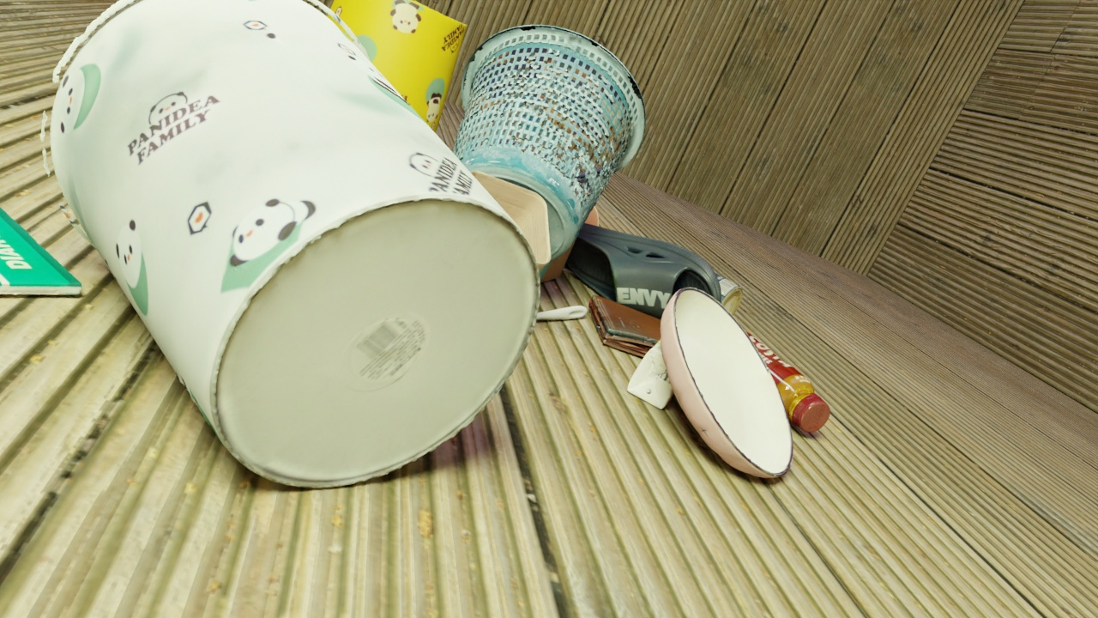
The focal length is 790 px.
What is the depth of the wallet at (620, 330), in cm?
94.1
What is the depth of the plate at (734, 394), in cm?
73.8
